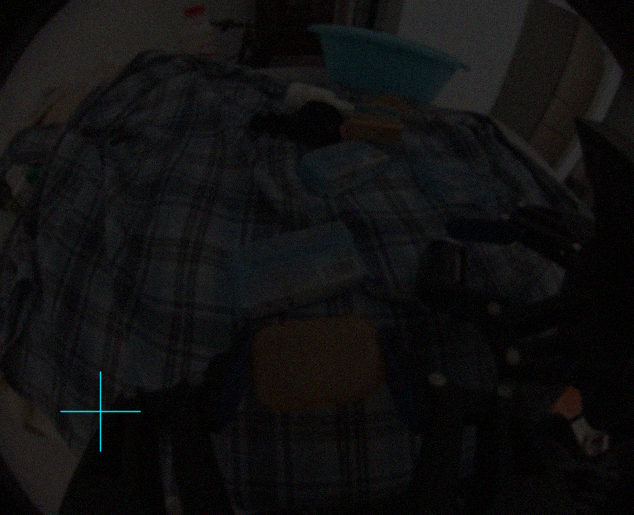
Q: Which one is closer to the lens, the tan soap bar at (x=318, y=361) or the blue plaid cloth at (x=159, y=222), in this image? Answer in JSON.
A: {"estimate": "tan soap bar"}
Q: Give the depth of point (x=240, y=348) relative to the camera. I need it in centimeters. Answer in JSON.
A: {"estimate_cm": 9.5}
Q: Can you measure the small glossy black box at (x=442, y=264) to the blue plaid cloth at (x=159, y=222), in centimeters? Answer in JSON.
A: {"estimate_cm": 20.0}
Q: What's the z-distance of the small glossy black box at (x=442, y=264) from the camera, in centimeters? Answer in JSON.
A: {"estimate_cm": 13.9}
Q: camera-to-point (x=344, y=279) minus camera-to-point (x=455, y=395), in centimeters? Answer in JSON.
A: {"estimate_cm": 7.1}
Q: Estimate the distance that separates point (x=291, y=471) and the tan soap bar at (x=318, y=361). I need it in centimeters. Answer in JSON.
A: {"estimate_cm": 7.2}
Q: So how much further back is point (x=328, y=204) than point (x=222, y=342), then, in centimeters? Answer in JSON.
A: {"estimate_cm": 5.1}
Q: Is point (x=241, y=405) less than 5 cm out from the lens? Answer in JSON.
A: {"estimate": false}
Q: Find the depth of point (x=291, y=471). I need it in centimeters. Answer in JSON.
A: {"estimate_cm": 9.8}
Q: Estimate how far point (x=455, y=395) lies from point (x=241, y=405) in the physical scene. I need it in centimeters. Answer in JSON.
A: {"estimate_cm": 10.9}
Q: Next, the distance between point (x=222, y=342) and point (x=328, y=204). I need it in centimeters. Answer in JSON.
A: {"estimate_cm": 12.5}
